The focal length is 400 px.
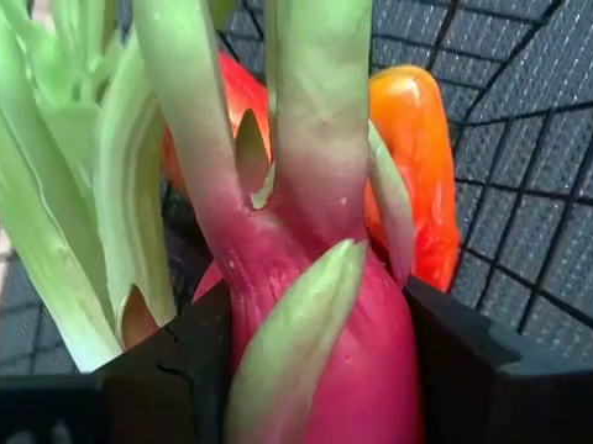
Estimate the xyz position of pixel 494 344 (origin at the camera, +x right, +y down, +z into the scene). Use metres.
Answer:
(0.033, 0.020, 0.067)

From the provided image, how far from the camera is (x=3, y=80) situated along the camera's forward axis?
0.354ft

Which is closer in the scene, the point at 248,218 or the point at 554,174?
the point at 248,218

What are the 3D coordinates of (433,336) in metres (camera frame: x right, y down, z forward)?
(0.026, 0.022, 0.078)

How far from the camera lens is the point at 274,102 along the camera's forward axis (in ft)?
0.252

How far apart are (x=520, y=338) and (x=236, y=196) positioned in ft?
0.188

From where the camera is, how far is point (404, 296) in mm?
91

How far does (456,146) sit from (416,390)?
156 mm

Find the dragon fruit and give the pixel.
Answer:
[324, 333]

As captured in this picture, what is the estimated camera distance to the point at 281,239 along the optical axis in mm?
80

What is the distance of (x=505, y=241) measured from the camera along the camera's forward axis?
209 mm

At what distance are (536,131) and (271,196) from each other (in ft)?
0.579

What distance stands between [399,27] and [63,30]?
159 millimetres

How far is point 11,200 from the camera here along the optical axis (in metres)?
0.122

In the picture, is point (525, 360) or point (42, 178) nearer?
point (525, 360)

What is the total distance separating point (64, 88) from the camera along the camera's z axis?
0.115 meters

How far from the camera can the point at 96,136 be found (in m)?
0.114

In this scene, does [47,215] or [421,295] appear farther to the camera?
[47,215]
